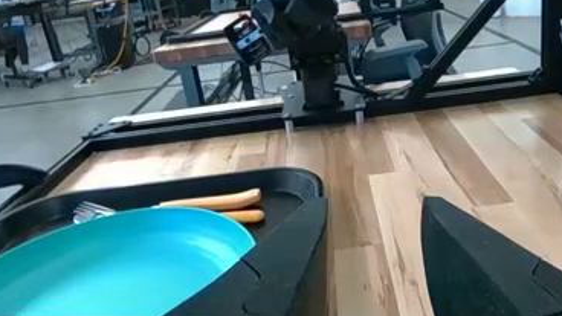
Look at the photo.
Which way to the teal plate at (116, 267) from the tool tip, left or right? left
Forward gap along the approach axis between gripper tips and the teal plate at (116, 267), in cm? 27cm
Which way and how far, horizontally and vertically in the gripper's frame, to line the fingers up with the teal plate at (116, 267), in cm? 21cm to the left; 20cm down
